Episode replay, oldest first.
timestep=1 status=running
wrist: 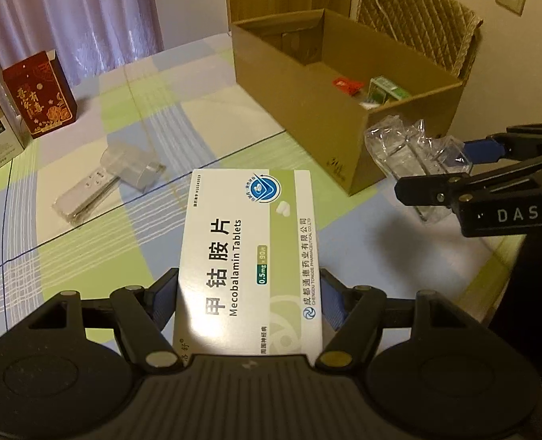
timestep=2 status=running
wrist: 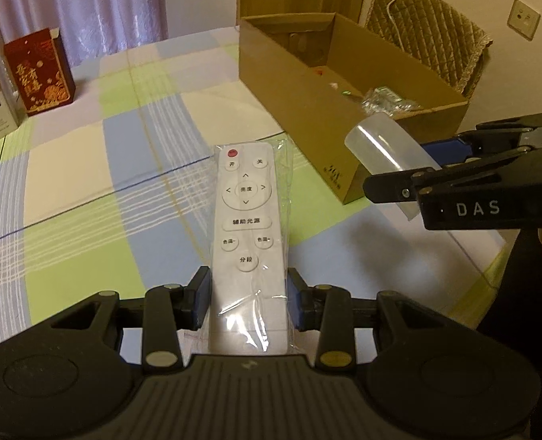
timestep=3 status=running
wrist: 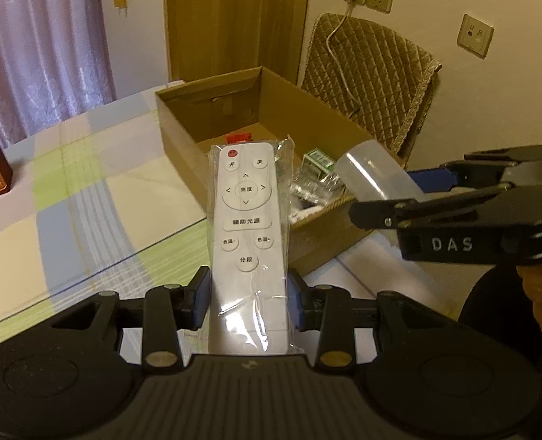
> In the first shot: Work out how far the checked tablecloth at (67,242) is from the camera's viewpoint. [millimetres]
The estimated depth of the checked tablecloth at (67,242) from the camera is 325 millimetres.
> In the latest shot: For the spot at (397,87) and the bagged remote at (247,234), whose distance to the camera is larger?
Comparing the bagged remote at (247,234) and the spot at (397,87), the more distant object is the spot at (397,87).
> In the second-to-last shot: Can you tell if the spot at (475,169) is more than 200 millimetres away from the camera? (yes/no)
no
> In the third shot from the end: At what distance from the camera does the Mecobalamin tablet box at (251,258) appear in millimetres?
Measured from the camera, the Mecobalamin tablet box at (251,258) is 144 millimetres away.
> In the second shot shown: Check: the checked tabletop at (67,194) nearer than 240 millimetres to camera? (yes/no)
no
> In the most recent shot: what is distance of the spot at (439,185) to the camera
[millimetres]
The spot at (439,185) is at a depth of 197 millimetres.
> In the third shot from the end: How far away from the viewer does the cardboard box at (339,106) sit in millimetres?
The cardboard box at (339,106) sits 301 millimetres from the camera.
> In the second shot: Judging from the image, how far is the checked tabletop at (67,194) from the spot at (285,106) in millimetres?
The checked tabletop at (67,194) and the spot at (285,106) sit about 331 millimetres from each other.
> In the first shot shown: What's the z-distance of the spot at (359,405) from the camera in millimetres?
The spot at (359,405) lies at roughly 48 millimetres from the camera.
